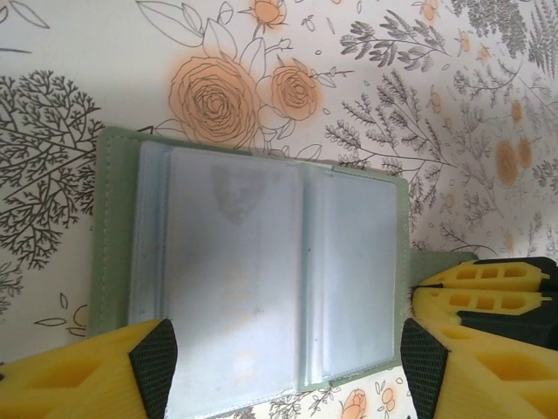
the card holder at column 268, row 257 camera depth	0.14 meters
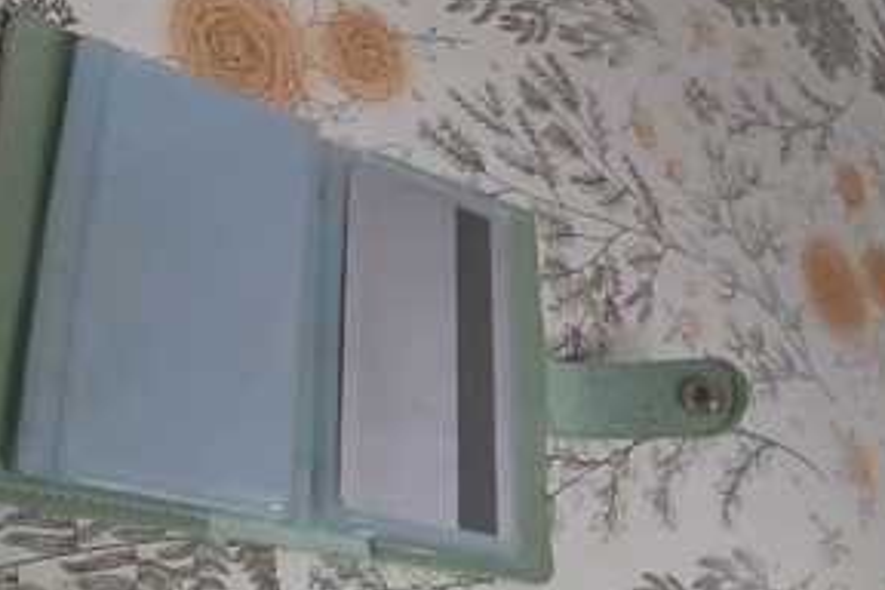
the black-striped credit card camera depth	0.29 meters
